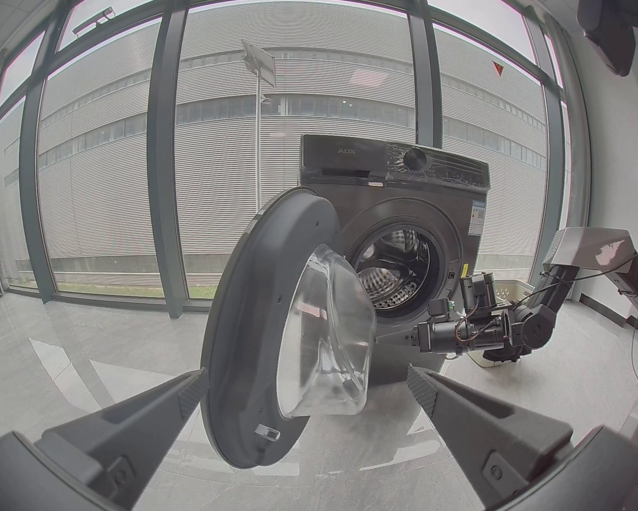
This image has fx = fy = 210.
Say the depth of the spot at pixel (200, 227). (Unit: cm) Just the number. 110.5
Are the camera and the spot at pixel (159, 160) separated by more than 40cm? yes
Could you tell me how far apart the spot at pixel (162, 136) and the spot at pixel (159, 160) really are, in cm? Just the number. 13.5
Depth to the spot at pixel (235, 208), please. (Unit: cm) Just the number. 110.4
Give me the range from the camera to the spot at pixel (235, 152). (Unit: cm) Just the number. 102.2
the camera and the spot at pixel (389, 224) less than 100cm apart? yes
